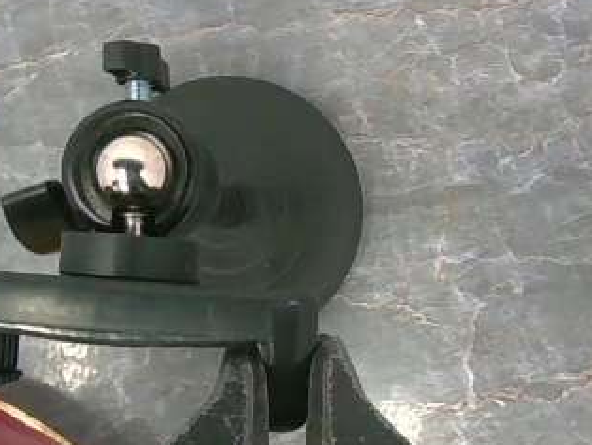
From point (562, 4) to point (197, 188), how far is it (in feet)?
0.791

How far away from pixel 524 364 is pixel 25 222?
0.733 feet

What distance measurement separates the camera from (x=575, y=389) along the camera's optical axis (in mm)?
307

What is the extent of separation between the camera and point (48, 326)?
12.8 centimetres

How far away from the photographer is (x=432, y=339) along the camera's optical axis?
12.26 inches

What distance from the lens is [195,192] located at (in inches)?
5.79

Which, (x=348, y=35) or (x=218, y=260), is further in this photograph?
(x=348, y=35)

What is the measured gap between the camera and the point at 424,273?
0.315m

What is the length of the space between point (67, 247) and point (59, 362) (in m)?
0.200

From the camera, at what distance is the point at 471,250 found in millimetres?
315

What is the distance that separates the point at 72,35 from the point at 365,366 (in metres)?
0.194

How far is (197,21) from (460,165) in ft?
0.431

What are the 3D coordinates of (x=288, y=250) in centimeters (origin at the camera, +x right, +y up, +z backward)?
(-0.3, -1.2, -30.4)

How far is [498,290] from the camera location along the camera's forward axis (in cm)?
31.3

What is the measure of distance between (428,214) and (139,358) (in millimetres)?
138

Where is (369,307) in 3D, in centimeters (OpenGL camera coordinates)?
(3.1, -3.6, -31.4)

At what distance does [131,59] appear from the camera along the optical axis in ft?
0.517

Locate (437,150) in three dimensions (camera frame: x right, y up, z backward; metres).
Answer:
(0.061, 0.031, -0.320)

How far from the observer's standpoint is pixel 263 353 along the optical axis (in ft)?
0.421
